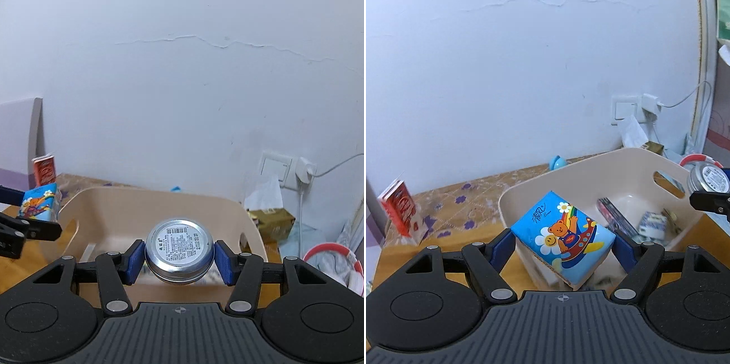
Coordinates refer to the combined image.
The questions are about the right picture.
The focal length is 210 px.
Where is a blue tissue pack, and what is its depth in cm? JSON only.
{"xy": [562, 236], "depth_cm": 13.2}
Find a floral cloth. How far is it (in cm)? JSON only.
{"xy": [466, 196], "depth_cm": 47.7}
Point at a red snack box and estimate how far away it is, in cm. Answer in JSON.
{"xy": [397, 211], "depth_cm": 29.1}
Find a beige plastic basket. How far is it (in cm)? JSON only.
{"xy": [592, 167], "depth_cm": 36.5}
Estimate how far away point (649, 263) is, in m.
0.079
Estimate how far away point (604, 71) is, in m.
0.496
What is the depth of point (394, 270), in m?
0.285
